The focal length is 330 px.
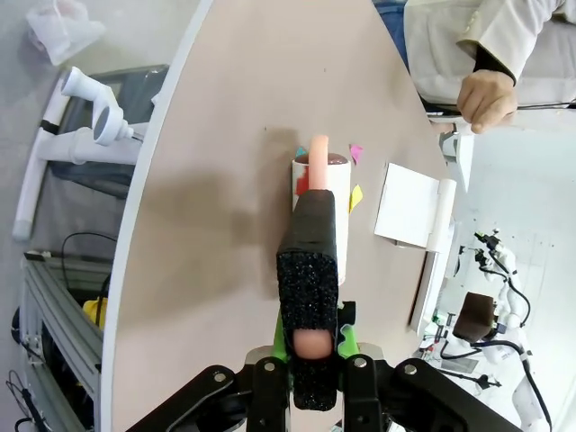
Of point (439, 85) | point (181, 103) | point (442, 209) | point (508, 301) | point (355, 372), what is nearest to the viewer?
point (355, 372)

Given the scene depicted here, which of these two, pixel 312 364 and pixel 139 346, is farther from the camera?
pixel 139 346

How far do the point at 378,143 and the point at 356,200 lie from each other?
89mm

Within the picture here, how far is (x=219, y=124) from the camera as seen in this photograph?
0.190 m

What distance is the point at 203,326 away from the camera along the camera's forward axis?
209mm

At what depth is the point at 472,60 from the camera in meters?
0.527

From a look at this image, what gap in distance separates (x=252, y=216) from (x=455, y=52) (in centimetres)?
58.1

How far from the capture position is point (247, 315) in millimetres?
244

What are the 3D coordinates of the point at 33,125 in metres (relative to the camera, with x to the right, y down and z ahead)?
(-0.681, -0.255, 0.662)

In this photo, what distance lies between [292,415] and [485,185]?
13.456 feet

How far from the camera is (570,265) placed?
277.7 centimetres

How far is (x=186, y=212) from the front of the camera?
0.602ft

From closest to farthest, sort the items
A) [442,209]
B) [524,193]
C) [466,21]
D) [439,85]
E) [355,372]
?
[355,372] < [442,209] < [466,21] < [439,85] < [524,193]

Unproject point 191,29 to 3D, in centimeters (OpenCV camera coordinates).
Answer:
(-5.6, -11.2, 16.3)

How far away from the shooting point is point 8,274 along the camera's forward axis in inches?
25.71

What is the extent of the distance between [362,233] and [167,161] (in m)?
0.286

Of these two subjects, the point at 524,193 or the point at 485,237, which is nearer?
the point at 485,237

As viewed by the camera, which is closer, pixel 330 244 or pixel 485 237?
pixel 330 244

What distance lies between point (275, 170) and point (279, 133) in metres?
0.028

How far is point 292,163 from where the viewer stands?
25.1 centimetres

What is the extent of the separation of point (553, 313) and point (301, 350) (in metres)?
4.210

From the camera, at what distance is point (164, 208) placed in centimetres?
17.0

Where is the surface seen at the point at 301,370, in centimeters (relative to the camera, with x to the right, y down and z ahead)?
(0.5, 5.3, 10.8)
